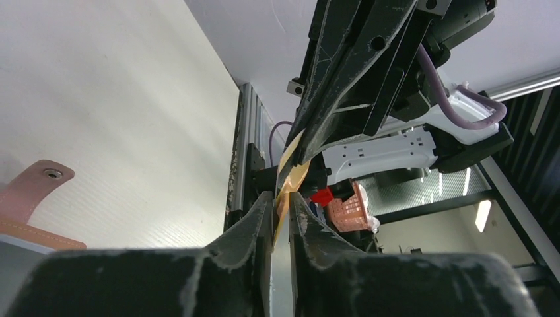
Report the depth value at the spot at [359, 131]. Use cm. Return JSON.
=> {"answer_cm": 20.3}
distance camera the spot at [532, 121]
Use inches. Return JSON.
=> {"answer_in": 106.2}
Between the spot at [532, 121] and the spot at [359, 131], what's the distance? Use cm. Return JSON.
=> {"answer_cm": 342.0}
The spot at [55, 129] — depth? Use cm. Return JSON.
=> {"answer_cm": 22.3}
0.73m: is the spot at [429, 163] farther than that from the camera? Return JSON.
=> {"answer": false}
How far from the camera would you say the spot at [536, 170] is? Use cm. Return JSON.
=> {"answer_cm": 285.9}
